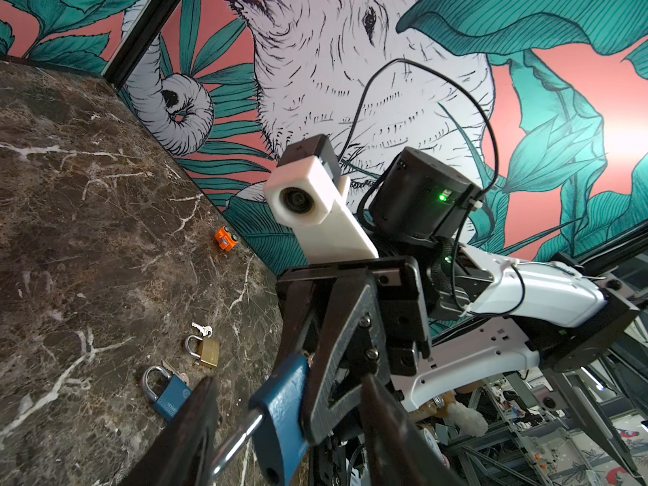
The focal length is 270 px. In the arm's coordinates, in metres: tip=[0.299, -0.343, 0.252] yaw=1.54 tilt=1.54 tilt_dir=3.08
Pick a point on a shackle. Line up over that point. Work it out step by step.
Shackle: pixel (238, 442)
Spot straight below the gripper: (241, 420)
Gap right in the image ≈ 0.000 m
Gap up in the image ≈ -0.007 m
Image right, in the arm's axes = (cos(yaw), sin(yaw)) = (cos(1.54), sin(1.54)) = (0.031, 1.000)
Image up, in the arm's axes = (-sin(yaw), cos(yaw)) = (-1.000, 0.031)
Move = gap right × image right + gap up × image up = 0.000 × (0.031, 1.000) + (-0.007) × (-1.000, 0.031) = (0.007, 0.000) m
Target = tip + move = (0.299, -0.343) + (0.007, 0.000) = (0.306, -0.343) m
Length of the move = √(0.007² + 0.000²) = 0.007 m
Lined up before moving (within 0.02 m)? 0.007 < 0.02, so yes
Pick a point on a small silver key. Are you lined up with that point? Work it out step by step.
Small silver key: pixel (202, 329)
Spot straight below the gripper: (241, 420)
Gap right in the image ≈ 0.070 m, ignoring height (the point only appears left of the landing spot because of the viewpoint)
Gap up in the image ≈ 0.225 m
Image right, in the arm's axes = (cos(yaw), sin(yaw)) = (cos(1.54), sin(1.54)) = (0.031, 1.000)
Image up, in the arm's axes = (-sin(yaw), cos(yaw)) = (-1.000, 0.031)
Move = gap right × image right + gap up × image up = 0.070 × (0.031, 1.000) + 0.225 × (-1.000, 0.031) = (-0.223, 0.077) m
Target = tip + move = (0.299, -0.343) + (-0.223, 0.077) = (0.076, -0.266) m
Length of the move = √((-0.223)² + 0.077²) = 0.236 m
Lined up (within 0.02 m)? 0.236 ≥ 0.02, so no
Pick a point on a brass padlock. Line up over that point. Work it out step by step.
Brass padlock: pixel (209, 352)
Spot straight below the gripper: (241, 420)
Gap right in the image ≈ 0.090 m, ignoring height (the point only appears left of the landing spot because of the viewpoint)
Gap up in the image ≈ 0.197 m
Image right, in the arm's axes = (cos(yaw), sin(yaw)) = (cos(1.54), sin(1.54)) = (0.031, 1.000)
Image up, in the arm's axes = (-sin(yaw), cos(yaw)) = (-1.000, 0.031)
Move = gap right × image right + gap up × image up = 0.090 × (0.031, 1.000) + 0.197 × (-1.000, 0.031) = (-0.194, 0.096) m
Target = tip + move = (0.299, -0.343) + (-0.194, 0.096) = (0.105, -0.247) m
Length of the move = √((-0.194)² + 0.096²) = 0.216 m
Lined up before moving (within 0.02 m)? 0.216 ≥ 0.02, so no
